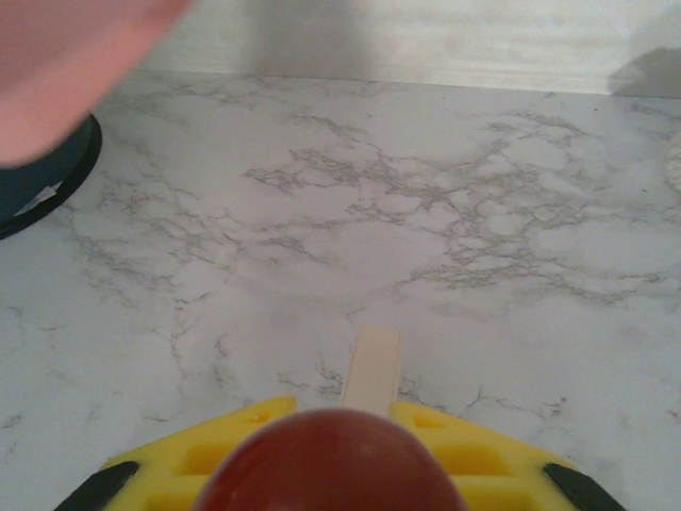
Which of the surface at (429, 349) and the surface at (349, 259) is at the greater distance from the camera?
the surface at (349, 259)
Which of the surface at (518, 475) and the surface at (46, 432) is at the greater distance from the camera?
the surface at (46, 432)
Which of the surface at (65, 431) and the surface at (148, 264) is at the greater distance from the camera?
the surface at (148, 264)
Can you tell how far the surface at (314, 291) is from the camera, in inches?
approximately 13.3 inches
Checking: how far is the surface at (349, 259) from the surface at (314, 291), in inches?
approximately 1.6 inches
